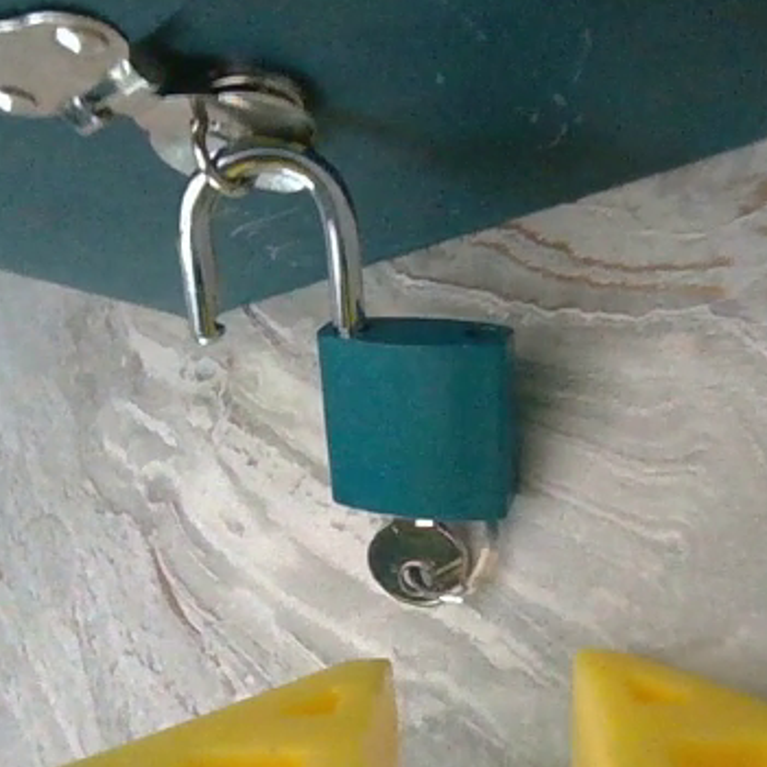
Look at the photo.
[request] If you trim the photo inward from its left edge, which gets cut off first, the hasp at (219, 108) or the key at (425, 562)? Return JSON.
[reply] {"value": "the hasp"}
[request] In the picture, is moving to the hasp at (219, 108) from the centre a move away from or towards the left edge? Return JSON.
[reply] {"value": "towards"}
